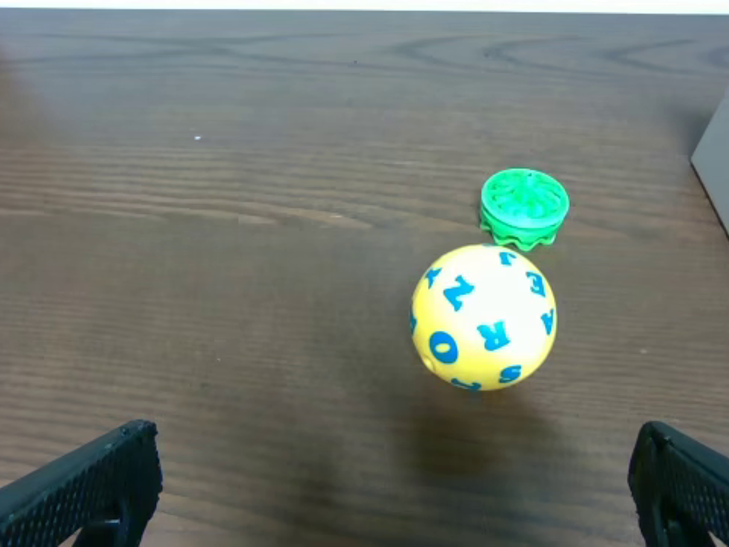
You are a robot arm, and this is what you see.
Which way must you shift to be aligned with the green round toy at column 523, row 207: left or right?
right
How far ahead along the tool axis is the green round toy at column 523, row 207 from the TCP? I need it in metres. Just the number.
0.209
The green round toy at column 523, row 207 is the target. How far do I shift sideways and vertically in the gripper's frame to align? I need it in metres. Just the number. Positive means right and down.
[0.080, 0.021]
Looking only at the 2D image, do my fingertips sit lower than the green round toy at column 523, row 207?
yes
